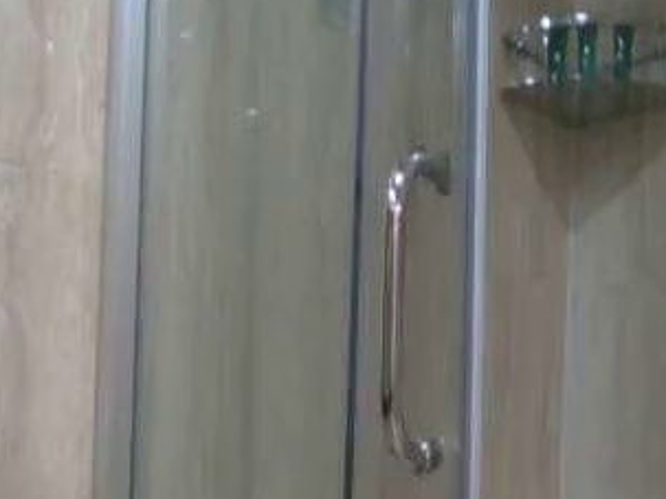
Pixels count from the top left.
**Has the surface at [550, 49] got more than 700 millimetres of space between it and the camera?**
yes

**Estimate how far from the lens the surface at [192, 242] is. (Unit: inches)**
27.6 inches

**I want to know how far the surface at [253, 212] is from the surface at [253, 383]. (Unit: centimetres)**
10.9 centimetres

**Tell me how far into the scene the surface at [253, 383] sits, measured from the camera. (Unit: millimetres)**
588 millimetres

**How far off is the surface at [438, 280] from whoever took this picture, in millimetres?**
465 millimetres

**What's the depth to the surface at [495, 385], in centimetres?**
115.7 centimetres

